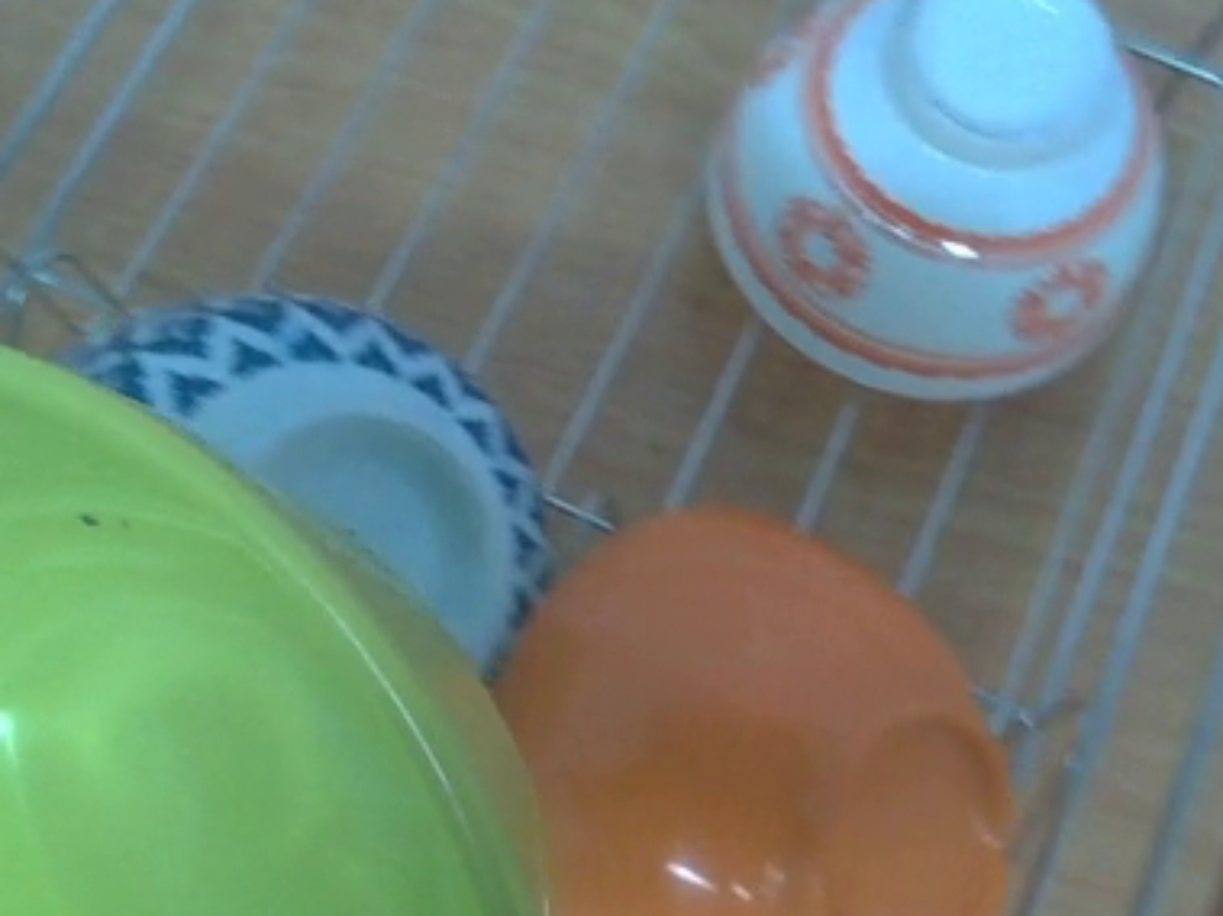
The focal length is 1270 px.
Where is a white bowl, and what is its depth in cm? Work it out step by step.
Position in the image: (940, 162)
Opposite edges: (755, 76), (1142, 270)
Apparent size = √((1142 − 755)² + (270 − 76)²) = 433 px
True size ≈ 10.3 cm
Depth = focal length × true size / apparent size = 1270 × 10.3 / 433 = 30.2 cm
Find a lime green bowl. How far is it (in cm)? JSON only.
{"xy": [8, 824], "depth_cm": 13.9}
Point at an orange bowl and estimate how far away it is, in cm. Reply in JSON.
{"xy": [769, 766], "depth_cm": 21.1}
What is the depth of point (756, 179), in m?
0.309
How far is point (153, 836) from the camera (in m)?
0.136
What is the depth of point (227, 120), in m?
0.361
